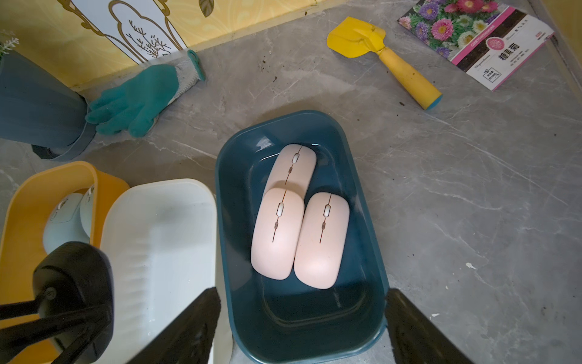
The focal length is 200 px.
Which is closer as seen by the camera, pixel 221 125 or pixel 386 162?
pixel 386 162

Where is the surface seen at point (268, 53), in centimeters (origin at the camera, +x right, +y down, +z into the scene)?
(-4.8, -21.8, 36.8)

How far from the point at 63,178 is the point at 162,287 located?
0.228 meters

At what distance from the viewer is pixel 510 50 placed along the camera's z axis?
0.286m

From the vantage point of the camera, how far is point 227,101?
14.15 inches

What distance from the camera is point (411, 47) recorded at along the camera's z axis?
31.9 centimetres

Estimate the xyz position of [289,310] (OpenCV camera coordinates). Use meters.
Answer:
(-0.008, 0.151, 0.259)

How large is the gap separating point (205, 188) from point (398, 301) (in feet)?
0.767

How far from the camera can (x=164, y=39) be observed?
404mm

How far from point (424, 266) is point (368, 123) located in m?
0.191

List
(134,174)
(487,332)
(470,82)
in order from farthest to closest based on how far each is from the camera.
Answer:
(134,174)
(470,82)
(487,332)

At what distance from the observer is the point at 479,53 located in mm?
293

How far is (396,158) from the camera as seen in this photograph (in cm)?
28.3

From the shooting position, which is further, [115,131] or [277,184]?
[115,131]

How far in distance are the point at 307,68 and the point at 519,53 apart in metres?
0.298

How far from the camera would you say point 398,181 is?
0.276m

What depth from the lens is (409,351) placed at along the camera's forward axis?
0.252 feet

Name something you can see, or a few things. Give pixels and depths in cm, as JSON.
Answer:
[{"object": "seed packet", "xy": [475, 41], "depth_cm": 29.8}, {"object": "yellow trowel", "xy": [405, 72], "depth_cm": 28.2}, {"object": "green glove", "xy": [138, 98], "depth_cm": 36.9}]
